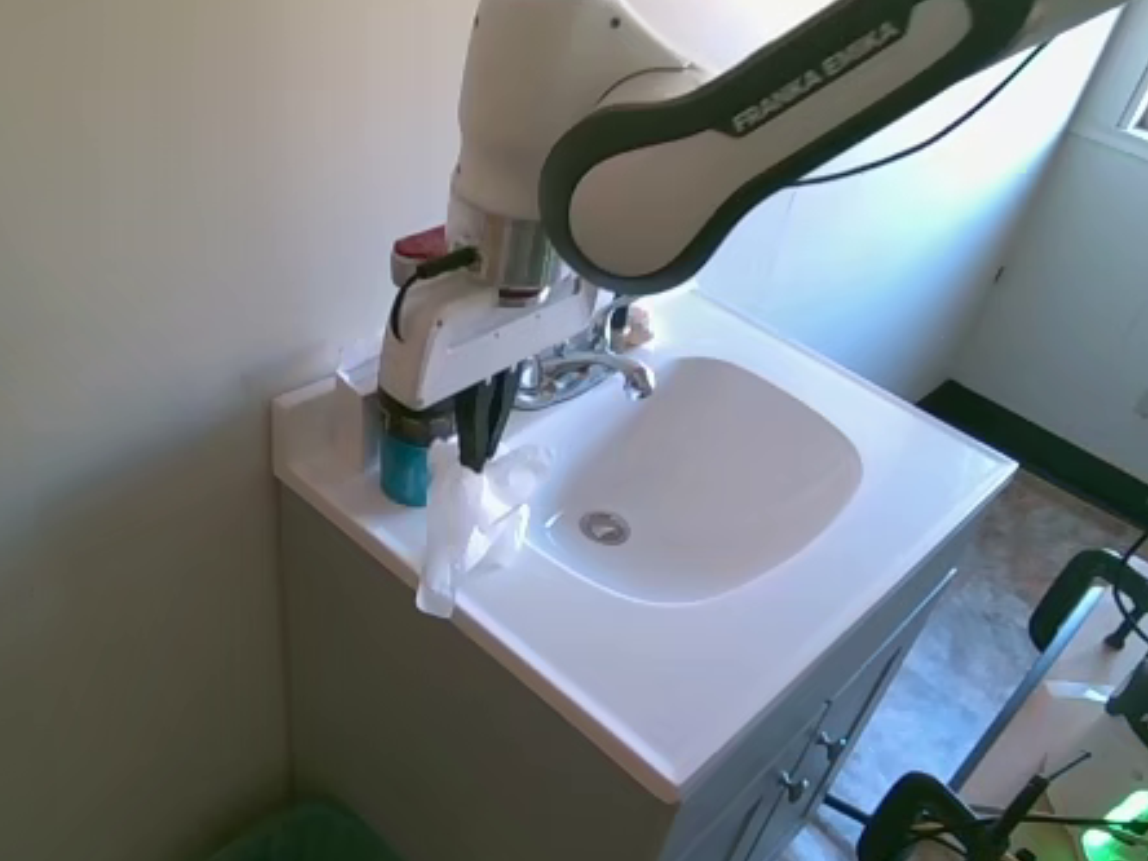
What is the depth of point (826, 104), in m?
0.490
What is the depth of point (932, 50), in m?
0.473
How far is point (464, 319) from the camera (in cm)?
66.4
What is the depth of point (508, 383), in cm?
76.0
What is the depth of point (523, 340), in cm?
73.1
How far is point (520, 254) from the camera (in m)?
0.648
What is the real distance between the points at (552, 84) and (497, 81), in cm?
3.2
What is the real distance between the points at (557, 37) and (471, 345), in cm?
19.6
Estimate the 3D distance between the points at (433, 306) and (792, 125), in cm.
24.2
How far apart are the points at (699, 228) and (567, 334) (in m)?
0.254
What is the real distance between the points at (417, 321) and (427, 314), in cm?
0.8
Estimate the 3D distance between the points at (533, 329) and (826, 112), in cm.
28.5
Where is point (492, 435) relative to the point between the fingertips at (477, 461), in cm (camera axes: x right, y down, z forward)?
1.3, -1.8, -2.4
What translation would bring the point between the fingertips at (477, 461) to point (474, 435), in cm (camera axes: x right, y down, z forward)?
0.0, -1.7, -3.3
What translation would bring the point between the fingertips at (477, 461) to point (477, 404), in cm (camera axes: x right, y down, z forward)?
0.3, -3.7, -5.8
